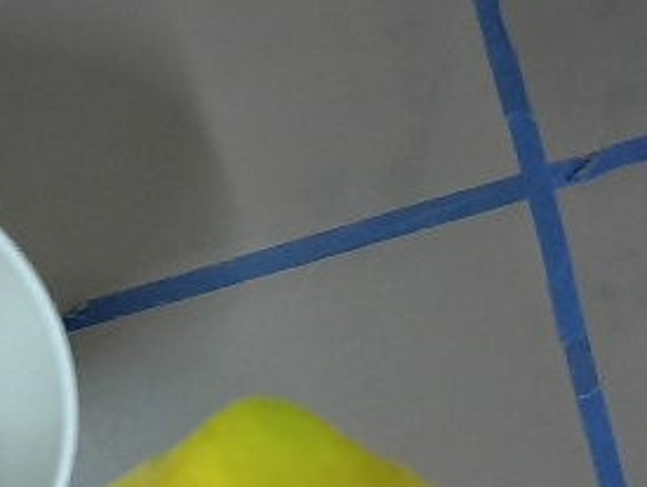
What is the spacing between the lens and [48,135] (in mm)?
404

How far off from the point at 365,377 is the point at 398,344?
0.059 ft

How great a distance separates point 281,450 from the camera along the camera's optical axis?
0.116m

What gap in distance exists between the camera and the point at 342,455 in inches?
4.68

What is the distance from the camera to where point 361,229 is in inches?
16.51

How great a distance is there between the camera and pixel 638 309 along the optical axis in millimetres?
432

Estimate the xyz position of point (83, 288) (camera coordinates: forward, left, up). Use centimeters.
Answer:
(41.4, 9.2, -1.7)

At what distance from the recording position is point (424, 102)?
0.415 m

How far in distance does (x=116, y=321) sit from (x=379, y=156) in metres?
0.118

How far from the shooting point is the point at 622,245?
1.406 ft

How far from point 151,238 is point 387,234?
89mm

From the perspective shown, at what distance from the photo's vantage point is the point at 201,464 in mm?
114

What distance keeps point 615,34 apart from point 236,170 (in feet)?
0.473

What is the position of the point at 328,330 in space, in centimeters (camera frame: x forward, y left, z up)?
(42.4, -0.2, -3.3)

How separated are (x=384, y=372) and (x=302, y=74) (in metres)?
0.118

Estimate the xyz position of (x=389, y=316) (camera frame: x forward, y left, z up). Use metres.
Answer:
(0.425, -0.025, -0.028)

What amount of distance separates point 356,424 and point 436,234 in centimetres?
8.0

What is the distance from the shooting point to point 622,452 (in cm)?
44.0
